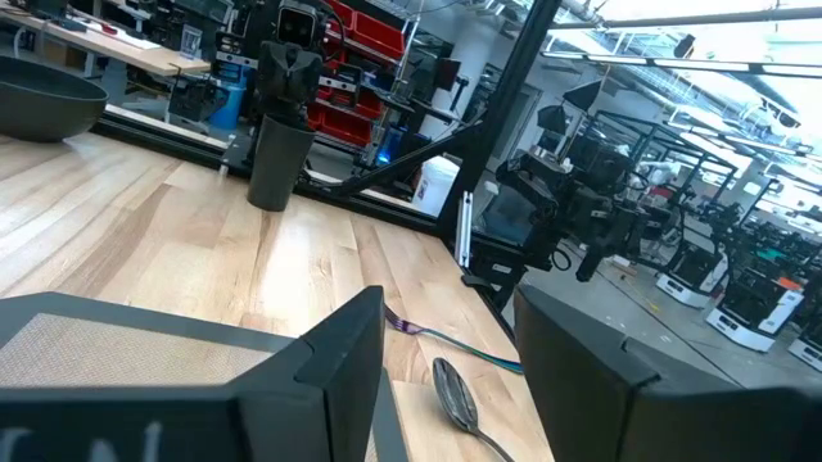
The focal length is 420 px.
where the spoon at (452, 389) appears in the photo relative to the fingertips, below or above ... below
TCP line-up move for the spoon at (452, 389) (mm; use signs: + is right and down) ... [24, 203]
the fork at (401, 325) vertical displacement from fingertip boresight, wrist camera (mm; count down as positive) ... 202
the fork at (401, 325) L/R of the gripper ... left
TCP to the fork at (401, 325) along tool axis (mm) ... 313
